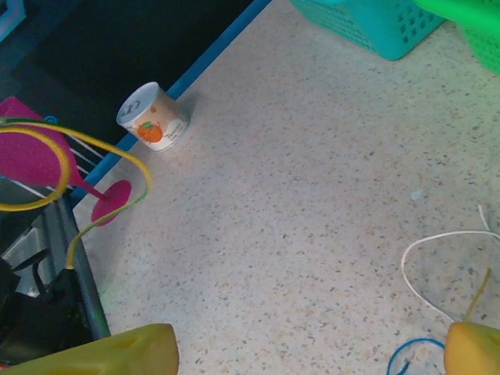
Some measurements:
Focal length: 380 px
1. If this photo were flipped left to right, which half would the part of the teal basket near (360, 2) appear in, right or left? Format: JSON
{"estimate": "left"}
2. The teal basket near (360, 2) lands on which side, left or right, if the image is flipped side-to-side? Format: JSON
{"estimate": "left"}
